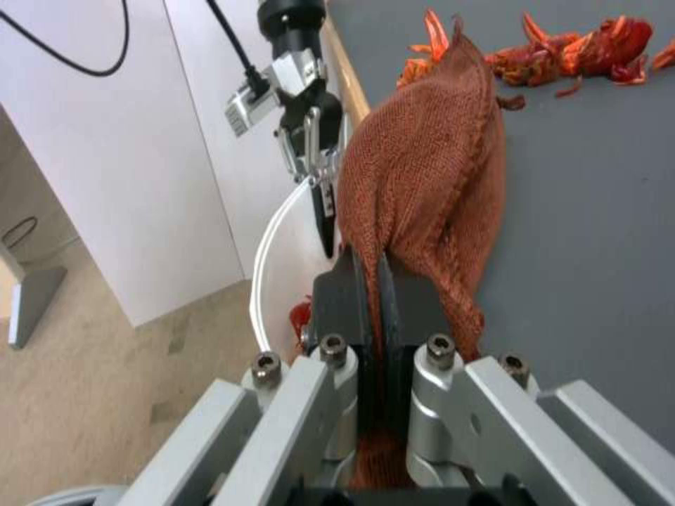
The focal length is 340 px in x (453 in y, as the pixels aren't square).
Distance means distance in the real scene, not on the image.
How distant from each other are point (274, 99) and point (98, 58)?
0.77 meters

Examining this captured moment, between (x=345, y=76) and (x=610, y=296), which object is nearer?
(x=610, y=296)

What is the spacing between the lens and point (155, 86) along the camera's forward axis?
87.8cm

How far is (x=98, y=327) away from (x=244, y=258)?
0.55m

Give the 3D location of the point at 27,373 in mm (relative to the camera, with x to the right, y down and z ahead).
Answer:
(-1020, 295, 1119)

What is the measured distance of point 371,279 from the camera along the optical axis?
11.9 cm

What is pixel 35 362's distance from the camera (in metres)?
1.14

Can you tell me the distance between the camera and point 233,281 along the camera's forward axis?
123.2 centimetres

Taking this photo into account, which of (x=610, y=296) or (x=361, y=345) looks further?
(x=610, y=296)

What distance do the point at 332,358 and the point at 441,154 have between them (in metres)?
0.08

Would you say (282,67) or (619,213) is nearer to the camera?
(619,213)

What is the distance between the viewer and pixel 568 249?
165mm

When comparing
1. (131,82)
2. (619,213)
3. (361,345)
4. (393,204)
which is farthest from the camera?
(131,82)

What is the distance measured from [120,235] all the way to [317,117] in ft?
3.10

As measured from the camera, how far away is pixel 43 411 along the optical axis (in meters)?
1.03

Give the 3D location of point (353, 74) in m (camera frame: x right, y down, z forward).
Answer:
(0.015, -0.124, 0.313)

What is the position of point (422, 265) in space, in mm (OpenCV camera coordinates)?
(33, 3, 132)

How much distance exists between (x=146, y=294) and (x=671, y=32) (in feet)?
4.20

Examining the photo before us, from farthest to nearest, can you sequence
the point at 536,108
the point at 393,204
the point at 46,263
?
the point at 46,263 > the point at 536,108 > the point at 393,204

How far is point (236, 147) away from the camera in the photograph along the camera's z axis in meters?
1.01

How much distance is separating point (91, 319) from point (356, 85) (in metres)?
1.33

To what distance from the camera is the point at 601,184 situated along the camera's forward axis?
0.19m

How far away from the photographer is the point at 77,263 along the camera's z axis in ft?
4.65
